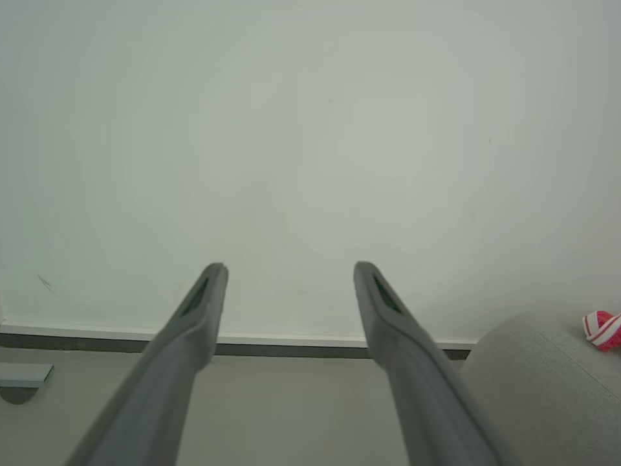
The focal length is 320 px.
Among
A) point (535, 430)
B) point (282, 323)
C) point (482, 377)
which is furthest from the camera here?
point (282, 323)

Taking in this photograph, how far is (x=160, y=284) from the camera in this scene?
0.65 m

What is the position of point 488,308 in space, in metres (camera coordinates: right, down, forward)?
(0.481, 0.205, 0.876)

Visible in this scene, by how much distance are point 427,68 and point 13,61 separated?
697 millimetres

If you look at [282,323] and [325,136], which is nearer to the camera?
[325,136]

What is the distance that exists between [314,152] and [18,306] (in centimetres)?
69.8

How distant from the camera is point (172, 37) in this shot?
0.49 m

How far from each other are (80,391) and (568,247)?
1.20 m

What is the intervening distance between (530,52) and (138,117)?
730mm

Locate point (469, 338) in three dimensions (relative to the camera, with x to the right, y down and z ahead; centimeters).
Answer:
(45.1, 29.8, 90.8)

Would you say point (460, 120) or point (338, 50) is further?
point (460, 120)

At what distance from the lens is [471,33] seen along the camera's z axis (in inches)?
23.10

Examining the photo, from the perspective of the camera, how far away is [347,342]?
80.6cm

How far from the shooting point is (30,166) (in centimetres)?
50.6

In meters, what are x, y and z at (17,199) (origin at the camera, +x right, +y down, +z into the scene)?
(-0.535, -0.063, 0.519)

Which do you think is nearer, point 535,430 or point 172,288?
point 535,430

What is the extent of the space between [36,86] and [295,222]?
19.86 inches

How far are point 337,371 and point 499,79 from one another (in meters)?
0.73

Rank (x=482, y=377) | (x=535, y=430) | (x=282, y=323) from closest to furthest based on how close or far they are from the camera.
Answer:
(x=535, y=430) < (x=482, y=377) < (x=282, y=323)

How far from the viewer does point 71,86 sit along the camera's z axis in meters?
0.48

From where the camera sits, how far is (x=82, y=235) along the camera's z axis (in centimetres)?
57.1

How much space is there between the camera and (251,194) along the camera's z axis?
0.61m

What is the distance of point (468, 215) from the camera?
2.430 feet
